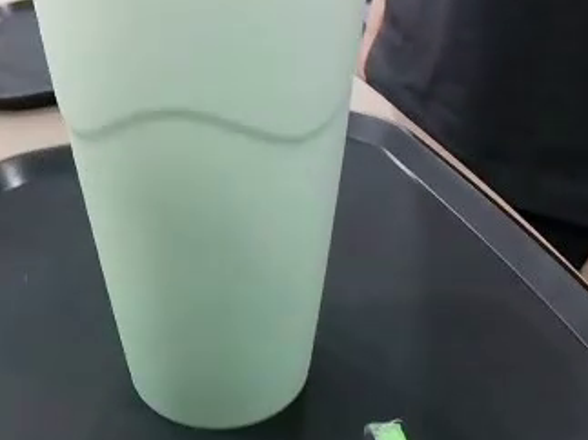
**Question:** Could you estimate how far point <523, 193> is from the camera? Tell me briefly.
**Answer:** Estimated at 0.395 meters.

**Question:** Could you estimate how far point <366, 131> is from the camera? Tell me briefly.
**Answer:** Estimated at 0.402 meters.

**Question:** Could you estimate how far point <288, 31> is from the camera? Tell me briefly.
**Answer:** Estimated at 0.141 meters.

**Question:** Could you estimate how far point <275, 11> is from the camera? Tell me briefly.
**Answer:** Estimated at 0.137 meters.

